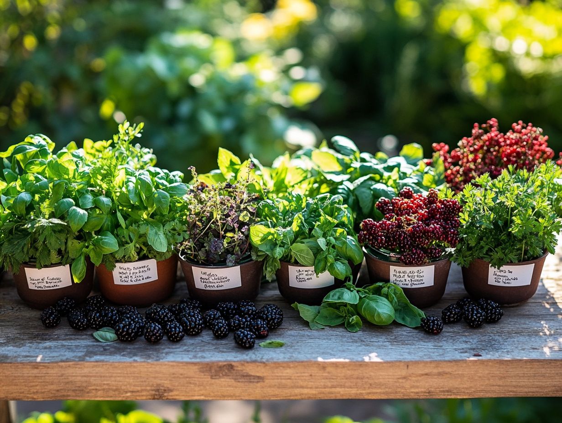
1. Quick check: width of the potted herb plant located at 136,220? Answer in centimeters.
The real width of the potted herb plant located at 136,220 is roughly 10.1 cm.
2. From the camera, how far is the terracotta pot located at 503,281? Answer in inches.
The terracotta pot located at 503,281 has a depth from the camera of 39.3 in.
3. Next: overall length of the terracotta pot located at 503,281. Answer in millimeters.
The physical length of the terracotta pot located at 503,281 comes to roughly 95 mm.
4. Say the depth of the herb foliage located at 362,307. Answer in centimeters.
The camera sees the herb foliage located at 362,307 at a depth of 97.0 cm.
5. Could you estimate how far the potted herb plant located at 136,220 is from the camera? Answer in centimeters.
The potted herb plant located at 136,220 has a depth from the camera of 97.9 cm.
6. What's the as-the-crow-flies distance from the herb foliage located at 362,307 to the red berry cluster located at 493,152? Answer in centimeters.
The actual distance between the herb foliage located at 362,307 and the red berry cluster located at 493,152 is close to 29.2 cm.
